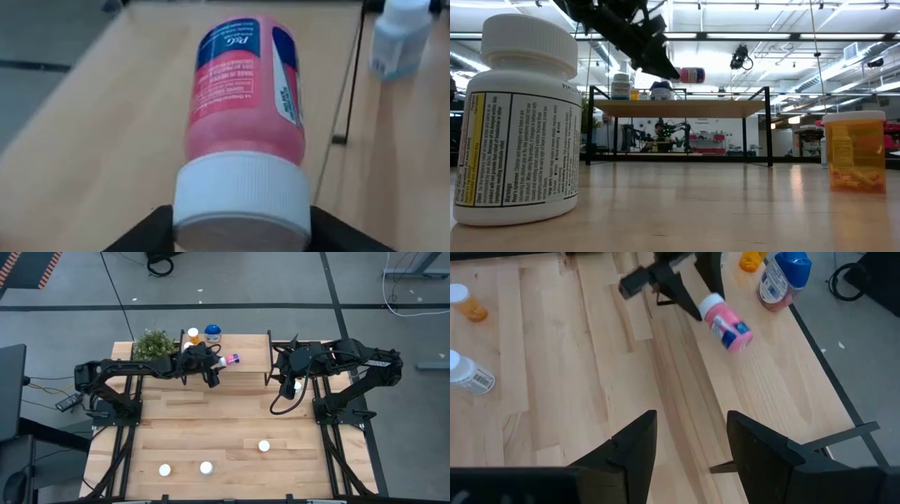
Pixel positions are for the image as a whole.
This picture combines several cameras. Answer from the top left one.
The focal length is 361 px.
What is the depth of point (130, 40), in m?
0.280
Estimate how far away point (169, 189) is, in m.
0.185
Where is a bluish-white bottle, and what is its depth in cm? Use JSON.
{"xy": [401, 29], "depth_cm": 35.7}
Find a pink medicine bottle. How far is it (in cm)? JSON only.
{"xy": [242, 83], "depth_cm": 10.1}
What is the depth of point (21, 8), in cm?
265.1
